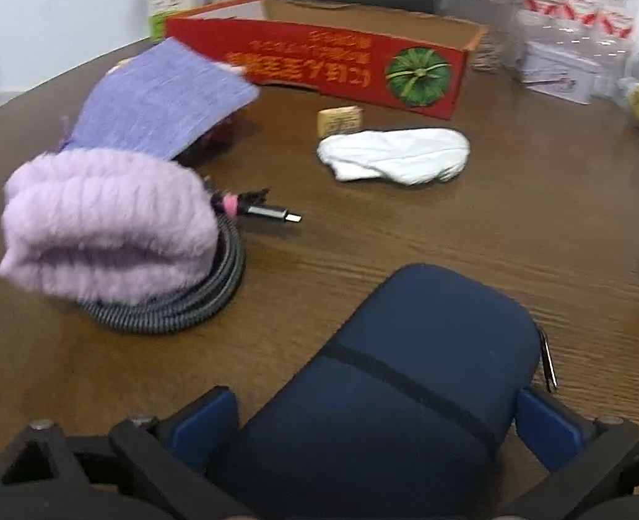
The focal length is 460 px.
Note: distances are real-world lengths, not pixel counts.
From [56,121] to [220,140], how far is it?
8.00 inches

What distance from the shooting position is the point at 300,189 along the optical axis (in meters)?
0.284

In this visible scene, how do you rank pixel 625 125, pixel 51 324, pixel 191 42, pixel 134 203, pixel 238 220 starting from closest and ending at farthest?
pixel 134 203 → pixel 51 324 → pixel 238 220 → pixel 191 42 → pixel 625 125

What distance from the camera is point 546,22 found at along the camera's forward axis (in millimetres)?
551

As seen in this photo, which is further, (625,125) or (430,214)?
(625,125)

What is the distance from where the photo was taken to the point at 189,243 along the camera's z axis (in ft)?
0.599

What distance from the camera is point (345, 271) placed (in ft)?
0.738

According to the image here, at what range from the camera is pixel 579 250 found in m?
0.251

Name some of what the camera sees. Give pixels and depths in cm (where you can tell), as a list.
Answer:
- fluffy lilac cloth (104, 225): 16.0 cm
- navy zip case (401, 377): 12.7 cm
- white cloth (395, 155): 30.2 cm
- coiled braided cable (178, 309)
- small tan cube (339, 120): 33.8 cm

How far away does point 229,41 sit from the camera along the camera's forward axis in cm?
42.9

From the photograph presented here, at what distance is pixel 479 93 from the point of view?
489mm

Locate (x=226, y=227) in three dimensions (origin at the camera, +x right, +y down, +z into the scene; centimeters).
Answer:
(-4.6, -1.6, 22.3)

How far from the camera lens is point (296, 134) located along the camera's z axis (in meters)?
0.351

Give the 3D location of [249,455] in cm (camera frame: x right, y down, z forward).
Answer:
(-2.0, 5.1, 11.4)

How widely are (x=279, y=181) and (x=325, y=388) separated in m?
0.189

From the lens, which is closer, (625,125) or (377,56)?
(377,56)

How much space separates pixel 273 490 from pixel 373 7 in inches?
24.20

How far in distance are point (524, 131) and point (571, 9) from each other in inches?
12.43
